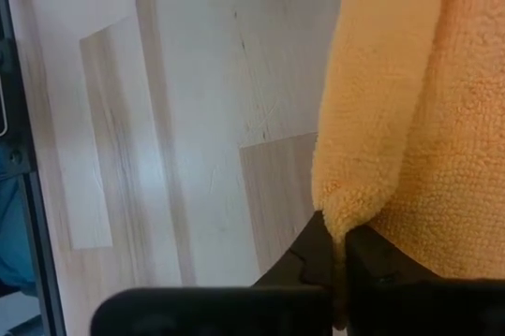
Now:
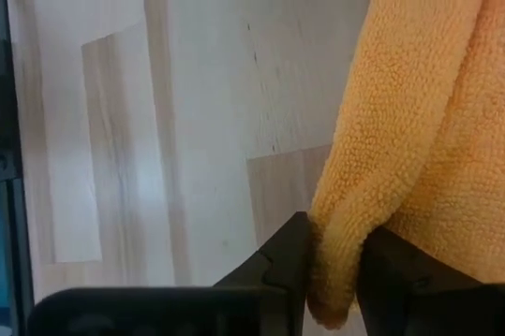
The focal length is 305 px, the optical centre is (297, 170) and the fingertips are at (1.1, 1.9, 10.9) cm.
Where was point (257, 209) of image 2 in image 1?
[251, 197]
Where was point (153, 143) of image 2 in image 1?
[151, 135]
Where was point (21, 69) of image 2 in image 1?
[26, 67]
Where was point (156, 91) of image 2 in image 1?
[151, 82]
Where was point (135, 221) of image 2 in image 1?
[140, 210]
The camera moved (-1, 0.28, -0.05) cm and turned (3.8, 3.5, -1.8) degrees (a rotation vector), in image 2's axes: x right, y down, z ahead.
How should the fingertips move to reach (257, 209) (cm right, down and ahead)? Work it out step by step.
Match in image 1: (251, 197)
Lens distortion: small
Corrected for the turn = (251, 197) rotated by (-3.8, -3.5, 1.8) degrees = (230, 216)
Shift in x = 230 - 257 = -27 px
Pixels from centre = 230 - 297 = -67 px
Depth = (focal length * move right - pixels from centre * move ahead) / shift = (305 * (-1) - (-67) * (-0.05)) / (-27) = (-305 - 3.35) / (-27) = -308.35 / (-27) = 11.4 cm
Right of the camera = (x - centre x) * depth / focal length = (257 - 297) * 11.4 / 305 = -1.5 cm
Down from the camera = (y - centre y) * depth / focal length = (209 - 170) * 11.4 / 305 = 1.5 cm
Offset = (right, down, depth) - fingertips = (-1.5, 1.5, 11.4) - (1.1, 1.9, 10.9) = (-2.6, -0.4, 0.5) cm
Between the fingers? maybe
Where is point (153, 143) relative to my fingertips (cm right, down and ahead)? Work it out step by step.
Match in image 1: (151, 135)
Lens distortion: small
Corrected for the turn = (151, 135) rotated by (-3.8, -3.5, 1.8) degrees = (129, 150)
Shift in x = 129 - 153 = -24 px
Pixels from centre = 129 - 297 = -168 px
Depth = (focal length * move right - pixels from centre * move ahead) / shift = (305 * (-1) - (-168) * (-0.05)) / (-24) = (-305 - 8.4) / (-24) = -313.4 / (-24) = 13.1 cm
Right of the camera = (x - centre x) * depth / focal length = (153 - 297) * 13.1 / 305 = -6.2 cm
Down from the camera = (y - centre y) * depth / focal length = (143 - 170) * 13.1 / 305 = -1.2 cm
Offset = (right, down, depth) - fingertips = (-6.2, -1.2, 13.1) - (1.1, 1.9, 10.9) = (-7.3, -3.1, 2.2) cm
Between the fingers? no
